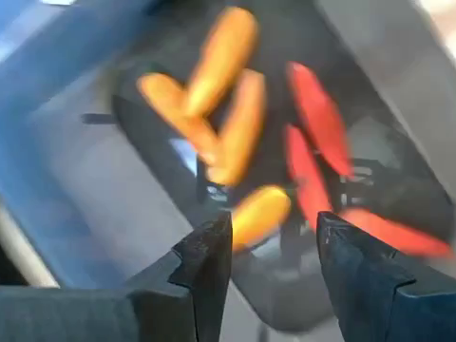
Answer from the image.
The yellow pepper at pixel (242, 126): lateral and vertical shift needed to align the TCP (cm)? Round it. left 1, up 3
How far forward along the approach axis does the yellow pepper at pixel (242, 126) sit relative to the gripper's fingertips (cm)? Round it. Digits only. 5
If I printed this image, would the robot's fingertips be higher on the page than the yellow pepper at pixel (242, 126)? no
